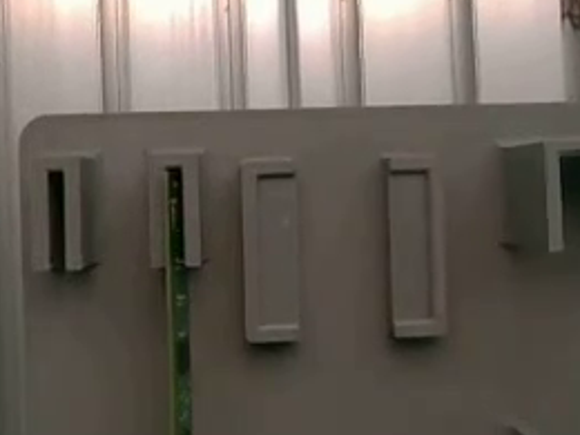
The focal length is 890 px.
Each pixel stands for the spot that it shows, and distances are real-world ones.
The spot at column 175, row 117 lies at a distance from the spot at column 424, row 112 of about 3.3 inches.
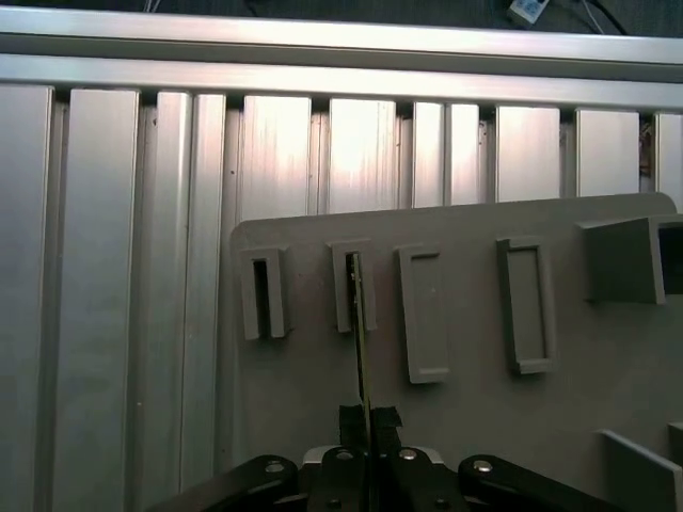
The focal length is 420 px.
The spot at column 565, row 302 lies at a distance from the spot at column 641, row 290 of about 1.3 inches.
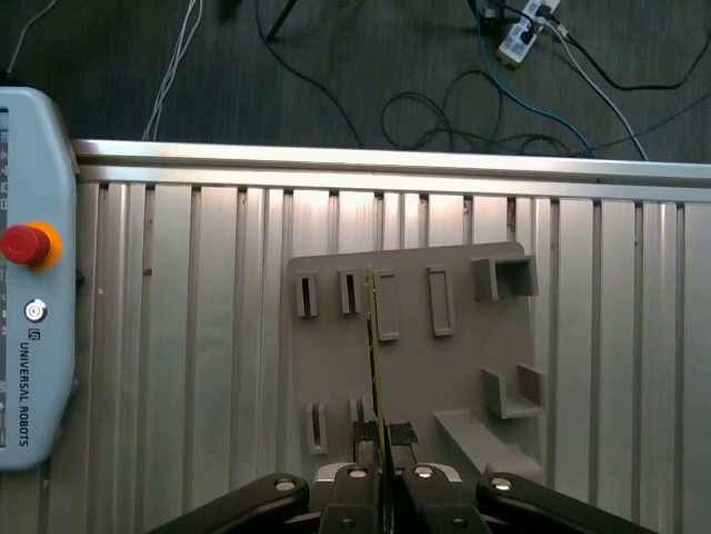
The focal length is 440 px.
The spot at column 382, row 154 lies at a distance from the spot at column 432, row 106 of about 37.3 inches.
